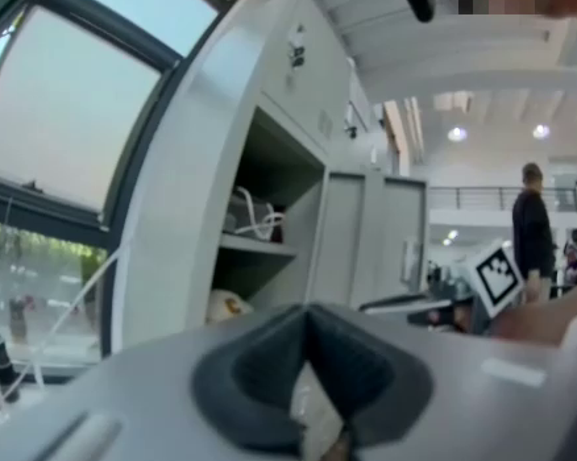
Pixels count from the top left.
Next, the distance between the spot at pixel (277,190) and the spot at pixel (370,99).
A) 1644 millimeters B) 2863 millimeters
A) 1644 millimeters

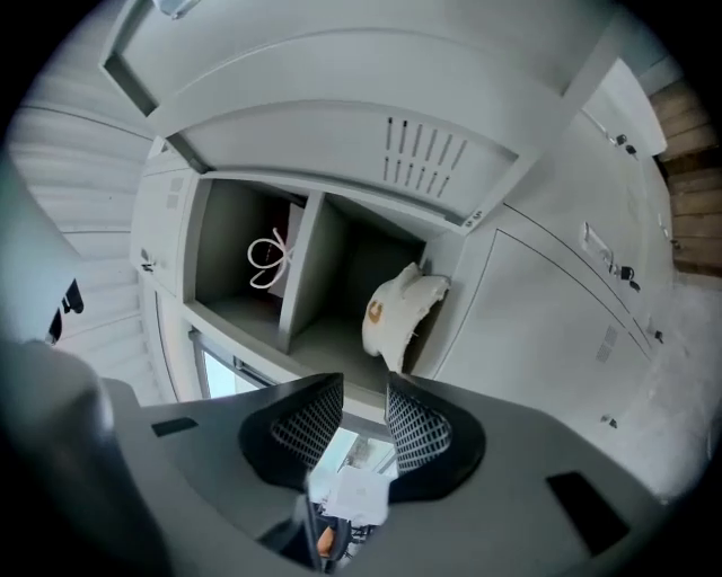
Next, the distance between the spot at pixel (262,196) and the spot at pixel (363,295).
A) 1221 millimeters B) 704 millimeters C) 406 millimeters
C) 406 millimeters

